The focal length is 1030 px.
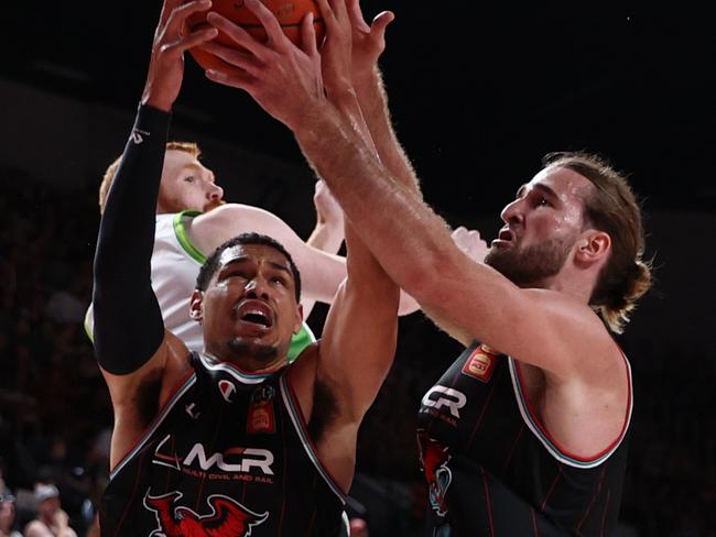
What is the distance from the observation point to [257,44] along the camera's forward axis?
2.03m

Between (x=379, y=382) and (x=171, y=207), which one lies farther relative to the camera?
(x=171, y=207)

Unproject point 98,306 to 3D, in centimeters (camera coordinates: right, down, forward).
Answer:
(-58, 8, 231)

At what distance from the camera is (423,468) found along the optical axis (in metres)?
2.54

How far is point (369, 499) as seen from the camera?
31.2 feet

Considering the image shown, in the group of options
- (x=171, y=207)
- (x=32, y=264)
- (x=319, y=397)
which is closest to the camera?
(x=319, y=397)

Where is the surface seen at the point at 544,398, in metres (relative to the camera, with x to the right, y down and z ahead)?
(0.43, 0.30, 2.38)

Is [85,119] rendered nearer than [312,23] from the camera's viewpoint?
No

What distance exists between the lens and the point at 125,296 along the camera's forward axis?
2289 mm

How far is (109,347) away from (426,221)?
2.55 feet

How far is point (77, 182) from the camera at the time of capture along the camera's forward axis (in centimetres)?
1078

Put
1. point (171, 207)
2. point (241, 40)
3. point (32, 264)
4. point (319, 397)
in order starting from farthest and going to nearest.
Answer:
1. point (32, 264)
2. point (171, 207)
3. point (319, 397)
4. point (241, 40)

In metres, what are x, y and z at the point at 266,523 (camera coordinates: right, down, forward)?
(-0.21, 0.57, 2.33)

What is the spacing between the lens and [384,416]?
34.2 feet

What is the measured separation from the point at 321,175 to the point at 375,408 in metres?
8.52

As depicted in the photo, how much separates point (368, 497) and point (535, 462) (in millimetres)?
7400

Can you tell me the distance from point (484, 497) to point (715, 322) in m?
9.77

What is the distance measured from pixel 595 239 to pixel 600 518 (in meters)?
0.67

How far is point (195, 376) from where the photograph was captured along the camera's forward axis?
99.3 inches

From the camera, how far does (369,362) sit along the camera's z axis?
2.42 meters

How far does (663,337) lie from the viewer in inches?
456

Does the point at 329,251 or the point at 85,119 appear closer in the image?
the point at 329,251

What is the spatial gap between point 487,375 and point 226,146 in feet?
30.9
